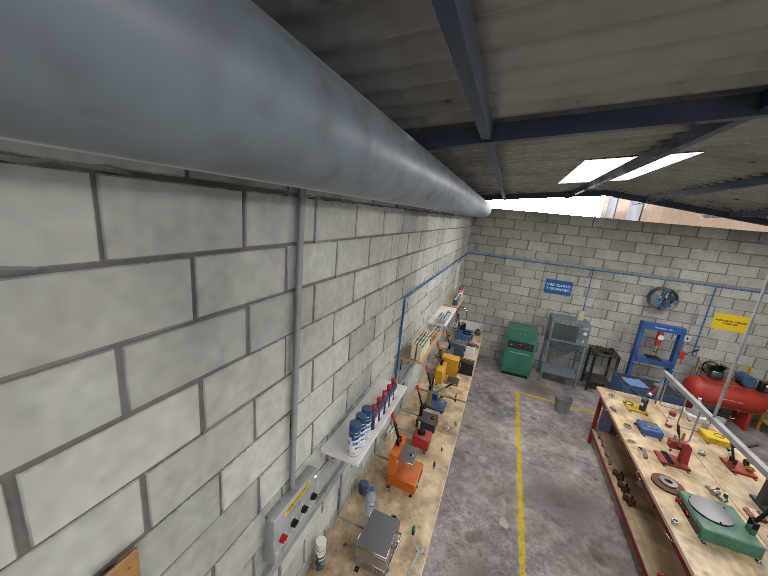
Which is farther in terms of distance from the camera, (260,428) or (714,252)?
(714,252)

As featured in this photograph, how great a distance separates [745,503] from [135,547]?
173.84 inches

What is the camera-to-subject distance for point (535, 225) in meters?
6.46

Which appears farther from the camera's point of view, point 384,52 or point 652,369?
point 652,369

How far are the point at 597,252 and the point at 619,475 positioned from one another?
4.00 meters

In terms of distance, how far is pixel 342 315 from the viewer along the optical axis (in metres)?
1.79

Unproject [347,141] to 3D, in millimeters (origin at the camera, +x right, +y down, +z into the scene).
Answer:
(-98, -394, 856)

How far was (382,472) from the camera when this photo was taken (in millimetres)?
2709

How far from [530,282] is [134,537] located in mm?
6982

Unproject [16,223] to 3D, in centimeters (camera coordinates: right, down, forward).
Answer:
(-63.4, -11.1, 54.9)

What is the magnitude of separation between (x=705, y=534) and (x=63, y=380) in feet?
12.64

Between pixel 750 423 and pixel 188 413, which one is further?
pixel 750 423

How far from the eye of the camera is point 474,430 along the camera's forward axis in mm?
4733

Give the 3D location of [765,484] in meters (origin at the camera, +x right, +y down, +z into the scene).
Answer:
(3.261, 1.680, 2.720)

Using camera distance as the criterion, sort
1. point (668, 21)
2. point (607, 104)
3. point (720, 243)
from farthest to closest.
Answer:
point (720, 243) → point (607, 104) → point (668, 21)

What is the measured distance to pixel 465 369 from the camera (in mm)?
4509

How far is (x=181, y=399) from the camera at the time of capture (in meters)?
0.91

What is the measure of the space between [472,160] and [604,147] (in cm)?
96.9

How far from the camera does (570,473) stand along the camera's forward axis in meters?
4.09

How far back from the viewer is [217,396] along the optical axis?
1037 mm

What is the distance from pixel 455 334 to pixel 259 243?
202.12 inches

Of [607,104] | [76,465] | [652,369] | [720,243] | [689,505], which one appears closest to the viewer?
[76,465]

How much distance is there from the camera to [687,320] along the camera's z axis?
19.167 ft
